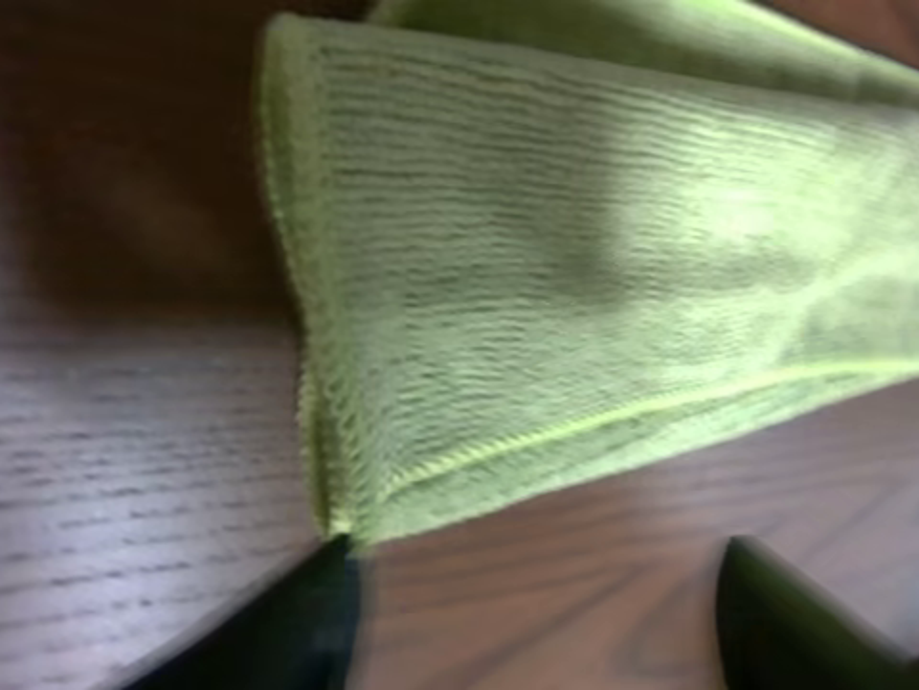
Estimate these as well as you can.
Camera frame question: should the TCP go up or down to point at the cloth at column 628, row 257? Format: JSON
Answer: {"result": "up"}
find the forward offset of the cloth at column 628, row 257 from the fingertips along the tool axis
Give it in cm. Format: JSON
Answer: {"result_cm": 6.8}
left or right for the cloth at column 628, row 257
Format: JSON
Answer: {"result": "right"}
